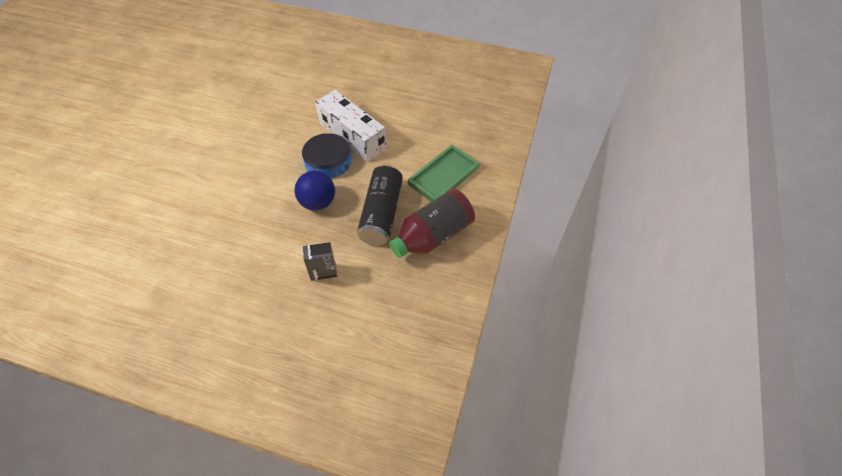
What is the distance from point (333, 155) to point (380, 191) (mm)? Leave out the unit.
132
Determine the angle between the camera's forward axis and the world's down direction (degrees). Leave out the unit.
34
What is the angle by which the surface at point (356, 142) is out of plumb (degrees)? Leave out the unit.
1
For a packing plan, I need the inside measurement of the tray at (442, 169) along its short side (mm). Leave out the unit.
56
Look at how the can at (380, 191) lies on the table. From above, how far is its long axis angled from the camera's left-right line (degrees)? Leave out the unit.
81
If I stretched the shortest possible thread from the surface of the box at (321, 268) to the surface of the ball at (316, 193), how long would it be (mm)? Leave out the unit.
94
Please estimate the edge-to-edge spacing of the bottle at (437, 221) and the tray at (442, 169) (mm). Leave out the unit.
18
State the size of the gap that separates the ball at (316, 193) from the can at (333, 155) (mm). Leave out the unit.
18
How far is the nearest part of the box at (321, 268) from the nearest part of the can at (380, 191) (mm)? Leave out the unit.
51
